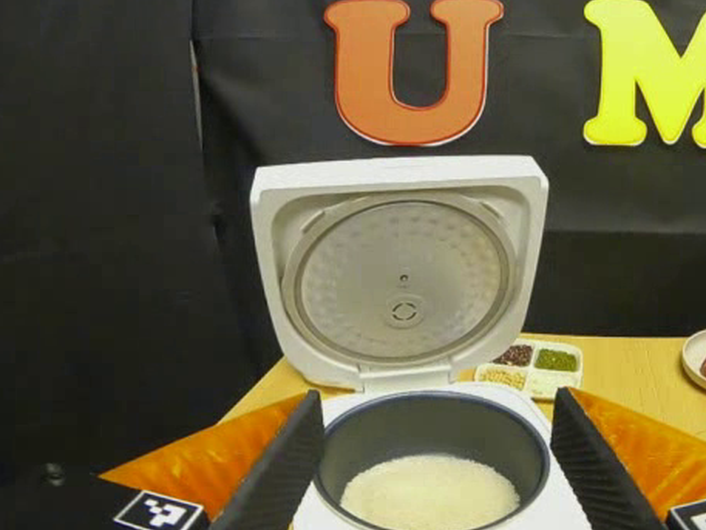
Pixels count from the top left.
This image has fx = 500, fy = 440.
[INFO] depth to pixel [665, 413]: 535 millimetres
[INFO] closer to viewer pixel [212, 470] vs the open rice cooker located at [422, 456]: pixel [212, 470]
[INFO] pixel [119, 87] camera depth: 715 millimetres
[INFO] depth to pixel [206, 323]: 975 millimetres
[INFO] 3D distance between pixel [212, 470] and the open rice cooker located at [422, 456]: 417 millimetres
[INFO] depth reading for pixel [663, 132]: 687 millimetres
